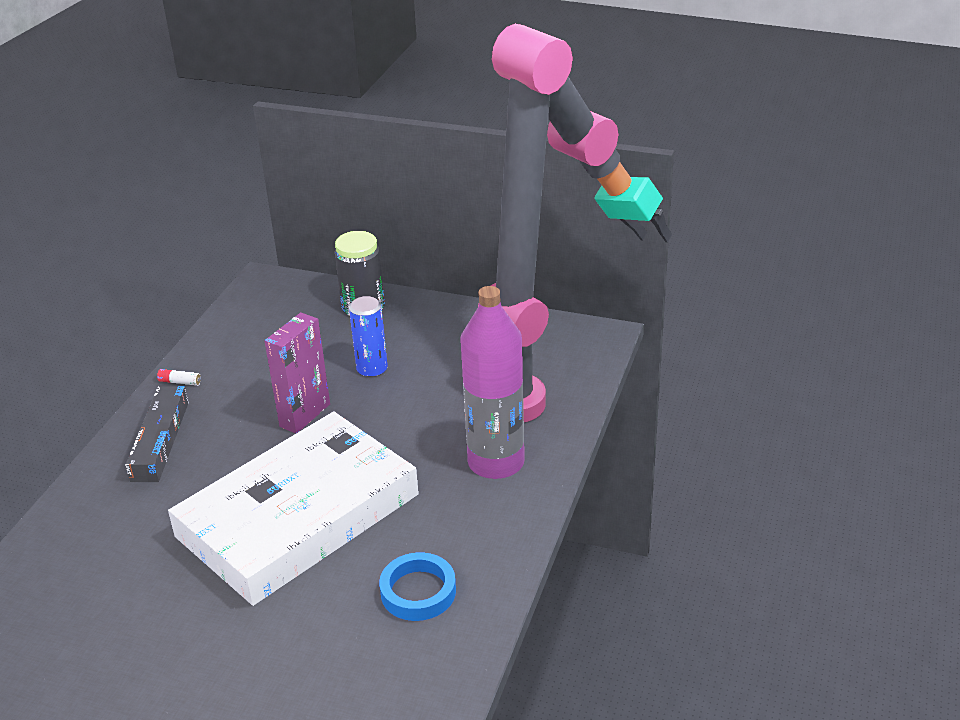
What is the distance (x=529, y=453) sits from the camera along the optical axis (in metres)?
1.924

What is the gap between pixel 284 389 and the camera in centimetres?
193.5

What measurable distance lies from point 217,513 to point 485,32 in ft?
12.142

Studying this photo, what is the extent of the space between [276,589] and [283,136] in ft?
3.244

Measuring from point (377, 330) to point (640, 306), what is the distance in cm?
54.8

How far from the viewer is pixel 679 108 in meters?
4.461

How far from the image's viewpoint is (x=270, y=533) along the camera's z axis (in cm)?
172.7

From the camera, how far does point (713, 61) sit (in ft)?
15.672

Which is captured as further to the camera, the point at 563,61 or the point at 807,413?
the point at 807,413

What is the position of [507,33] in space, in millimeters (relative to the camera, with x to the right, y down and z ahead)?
(37, -444, 1686)

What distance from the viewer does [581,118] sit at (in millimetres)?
1837

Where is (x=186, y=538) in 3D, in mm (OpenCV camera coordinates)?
(-419, 255, 1771)

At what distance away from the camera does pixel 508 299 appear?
1.866 m

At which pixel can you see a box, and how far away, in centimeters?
(297, 372), 193.4 centimeters

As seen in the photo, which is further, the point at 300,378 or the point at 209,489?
the point at 300,378

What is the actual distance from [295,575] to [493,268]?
85.5 cm

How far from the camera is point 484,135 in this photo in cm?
221.6

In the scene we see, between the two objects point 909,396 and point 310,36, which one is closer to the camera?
point 909,396
